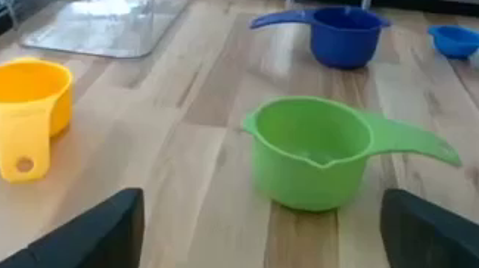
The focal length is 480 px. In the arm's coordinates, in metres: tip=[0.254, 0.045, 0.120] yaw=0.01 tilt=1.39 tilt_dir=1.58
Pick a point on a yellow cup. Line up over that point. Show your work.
Yellow cup: pixel (21, 89)
Spot straight below the gripper: below the picture
Offset right in the picture ≈ -0.172 m
Offset up in the picture ≈ 0.259 m
Picture right, in the arm's axes = (cos(yaw), sin(yaw)) = (cos(0.01), sin(0.01)) = (1.000, 0.010)
Picture up, in the arm's axes = (-sin(yaw), cos(yaw)) = (-0.010, 1.000)
Move = offset right × picture right + offset up × picture up = -0.172 × (1.000, 0.010) + 0.259 × (-0.010, 1.000) = (-0.175, 0.257) m
Target = tip + move = (0.254, 0.045) + (-0.175, 0.257) = (0.079, 0.302) m
Distance to move = √((-0.175)² + 0.257²) = 0.311 m
Already lined up (within 0.02 m)? 0.311 ≥ 0.02, so no
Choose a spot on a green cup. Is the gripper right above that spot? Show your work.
Green cup: pixel (319, 137)
Spot straight below the gripper: below the picture
Offset right in the picture ≈ 0.060 m
Offset up in the picture ≈ 0.213 m
Picture right, in the arm's axes = (cos(yaw), sin(yaw)) = (cos(0.01), sin(0.01)) = (1.000, 0.010)
Picture up, in the arm's axes = (-sin(yaw), cos(yaw)) = (-0.010, 1.000)
Move = offset right × picture right + offset up × picture up = 0.060 × (1.000, 0.010) + 0.213 × (-0.010, 1.000) = (0.058, 0.214) m
Target = tip + move = (0.254, 0.045) + (0.058, 0.214) = (0.312, 0.259) m
Distance to move = √(0.058² + 0.214²) = 0.222 m
Lined up (within 0.02 m)? 0.222 ≥ 0.02, so no
